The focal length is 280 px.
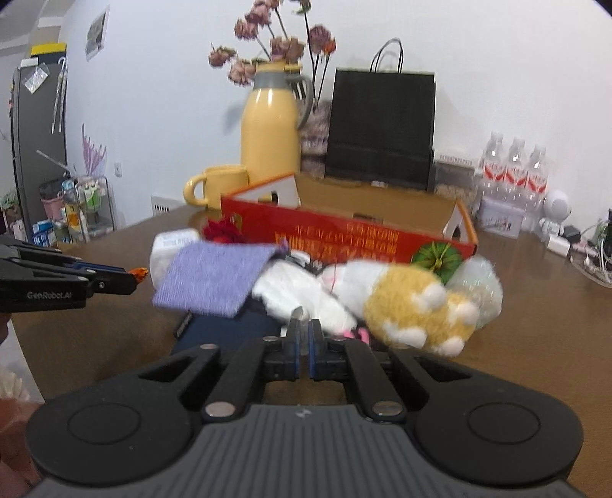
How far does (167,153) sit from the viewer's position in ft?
3.708

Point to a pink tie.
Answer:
(364, 335)

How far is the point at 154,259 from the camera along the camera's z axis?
0.278m

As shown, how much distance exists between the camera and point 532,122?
48.9 centimetres

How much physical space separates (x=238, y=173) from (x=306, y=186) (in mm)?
140

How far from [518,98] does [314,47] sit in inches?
20.57

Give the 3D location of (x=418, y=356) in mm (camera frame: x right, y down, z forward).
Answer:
(35, 31, 80)

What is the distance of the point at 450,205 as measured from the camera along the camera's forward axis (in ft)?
1.497

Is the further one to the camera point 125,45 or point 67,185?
point 67,185

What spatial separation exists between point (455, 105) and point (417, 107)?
0.152m

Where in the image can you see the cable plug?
(297, 314)

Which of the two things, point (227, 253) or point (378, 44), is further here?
point (378, 44)

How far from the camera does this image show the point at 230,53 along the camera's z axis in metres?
0.636

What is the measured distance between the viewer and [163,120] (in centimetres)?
107.3

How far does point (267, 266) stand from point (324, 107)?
0.550m

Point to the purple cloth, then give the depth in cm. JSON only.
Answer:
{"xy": [217, 278], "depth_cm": 23.5}

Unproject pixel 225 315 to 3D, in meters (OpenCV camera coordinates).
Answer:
(-0.060, 0.044, 0.207)

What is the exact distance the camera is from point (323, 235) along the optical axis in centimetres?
33.3

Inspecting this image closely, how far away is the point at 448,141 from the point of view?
0.627 m

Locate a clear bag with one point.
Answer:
[479, 287]

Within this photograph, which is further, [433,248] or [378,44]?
[378,44]
